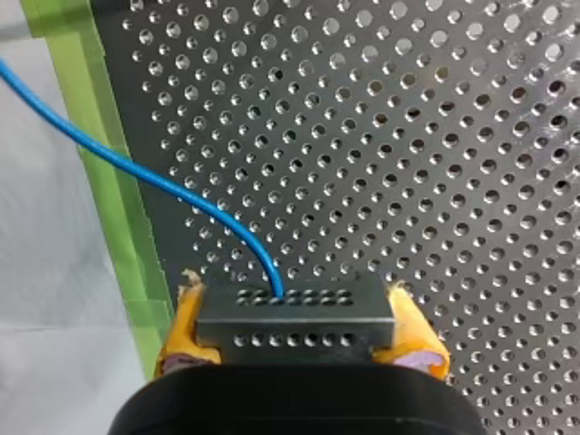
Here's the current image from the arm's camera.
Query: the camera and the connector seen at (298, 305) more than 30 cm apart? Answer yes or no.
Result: No.
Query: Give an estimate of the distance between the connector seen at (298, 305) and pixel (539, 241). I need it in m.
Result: 0.284
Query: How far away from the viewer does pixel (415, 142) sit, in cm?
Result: 35.0
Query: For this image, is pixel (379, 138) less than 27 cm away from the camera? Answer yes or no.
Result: No.
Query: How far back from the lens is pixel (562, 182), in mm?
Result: 340
